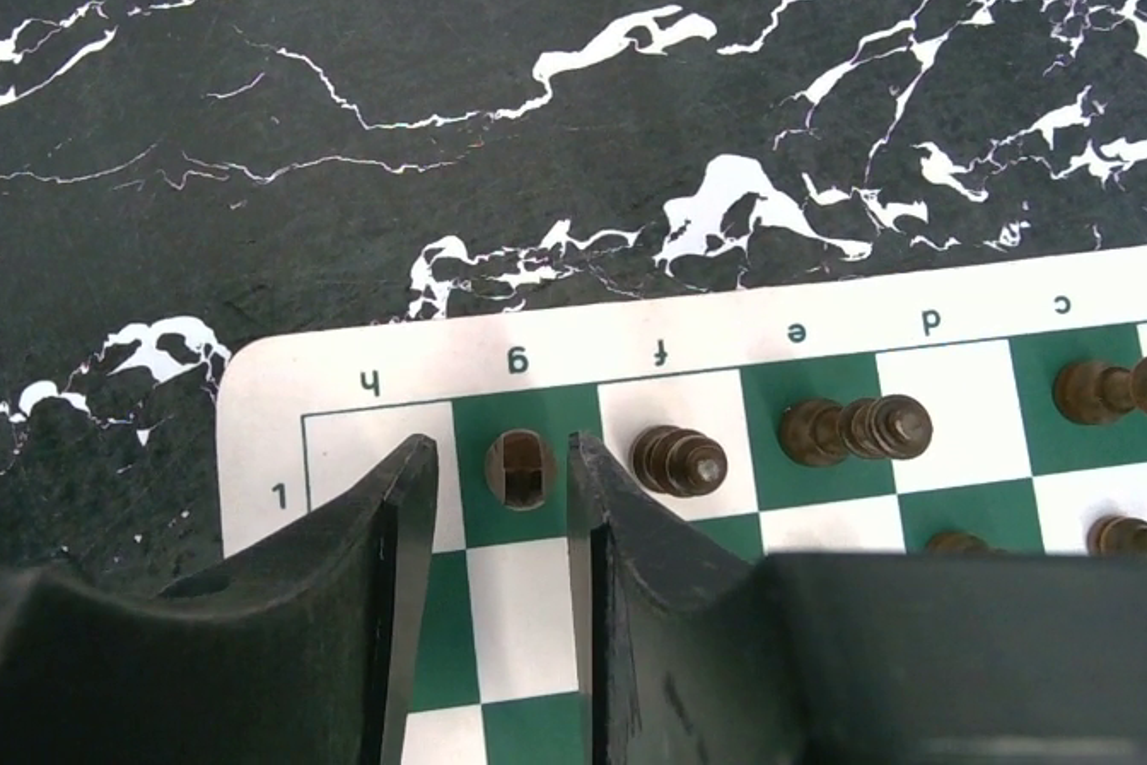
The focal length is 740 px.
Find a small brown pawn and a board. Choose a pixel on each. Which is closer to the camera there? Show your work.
Small brown pawn: pixel (678, 458), depth ~ 15.2 cm
Board: pixel (960, 337), depth ~ 19.5 cm
Depths: 15.2 < 19.5
Closer to the camera: small brown pawn
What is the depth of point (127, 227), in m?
0.189
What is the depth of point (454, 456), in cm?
18.4
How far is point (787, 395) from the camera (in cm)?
19.0
